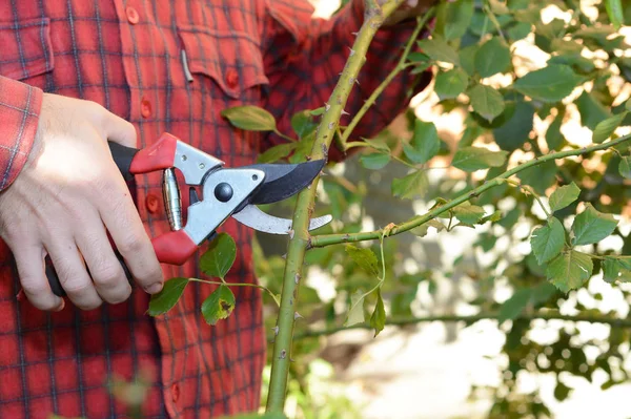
open gripper how much for the metal spring at <171, 198>? A rough figure will do.
Answer: Best guess: 1cm.
Width across the pruning shears at <212, 197>, please. A rough figure will do.
Answer: The pruning shears at <212, 197>: about 6cm.
Between the leaf stem at <389, 78> and the metal blade at <272, 222>, which is nearer the lens?
Answer: The metal blade is the nearer one.
What is the longest measurement of the pruning shears at <212, 197>? A rough figure will do.
Answer: 19cm or so.
Looking at this photo, what's the depth of the metal spring at <171, 198>? A rough figure will do.
Answer: I'd say 83cm.
